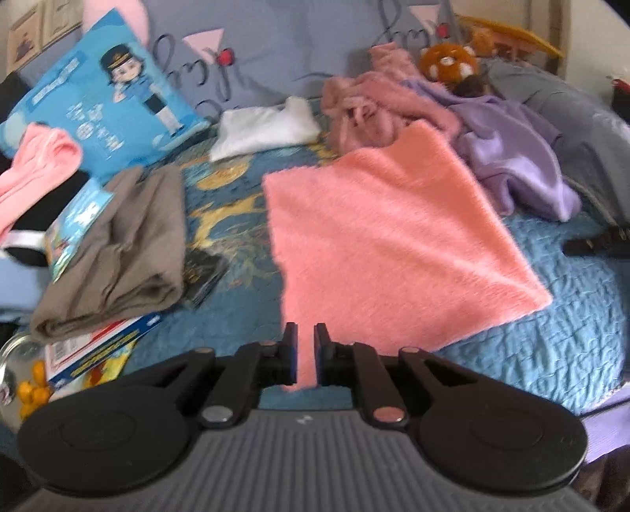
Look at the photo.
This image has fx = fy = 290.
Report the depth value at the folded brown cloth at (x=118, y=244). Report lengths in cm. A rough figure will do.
31 cm
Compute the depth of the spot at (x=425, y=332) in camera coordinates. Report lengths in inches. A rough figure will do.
9 in
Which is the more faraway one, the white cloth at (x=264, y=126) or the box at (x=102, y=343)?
the white cloth
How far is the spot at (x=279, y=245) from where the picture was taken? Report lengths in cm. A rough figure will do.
32 cm
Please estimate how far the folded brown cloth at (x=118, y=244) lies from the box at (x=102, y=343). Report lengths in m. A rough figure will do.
0.12 m
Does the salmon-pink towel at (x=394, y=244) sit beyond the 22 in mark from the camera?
no
